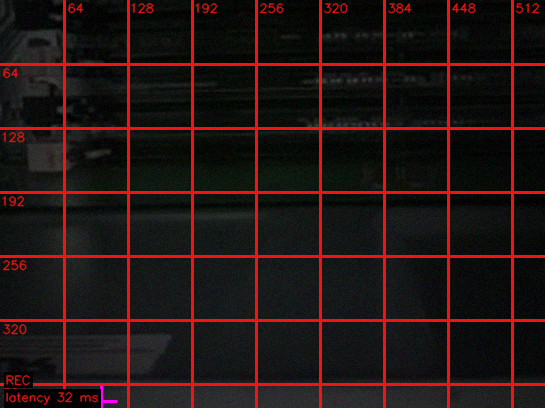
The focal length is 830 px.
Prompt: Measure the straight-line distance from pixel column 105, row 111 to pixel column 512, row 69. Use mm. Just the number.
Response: 97

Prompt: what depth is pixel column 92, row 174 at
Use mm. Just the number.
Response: 206

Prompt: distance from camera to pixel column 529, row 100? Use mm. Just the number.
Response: 193

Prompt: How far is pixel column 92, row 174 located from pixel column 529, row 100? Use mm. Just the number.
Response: 106

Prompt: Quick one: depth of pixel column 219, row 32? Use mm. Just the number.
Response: 198

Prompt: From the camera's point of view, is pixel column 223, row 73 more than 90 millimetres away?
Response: yes

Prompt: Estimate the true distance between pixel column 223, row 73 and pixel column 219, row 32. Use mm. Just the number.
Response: 10

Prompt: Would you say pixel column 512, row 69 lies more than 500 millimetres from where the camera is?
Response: no

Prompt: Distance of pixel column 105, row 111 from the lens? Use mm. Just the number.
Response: 202

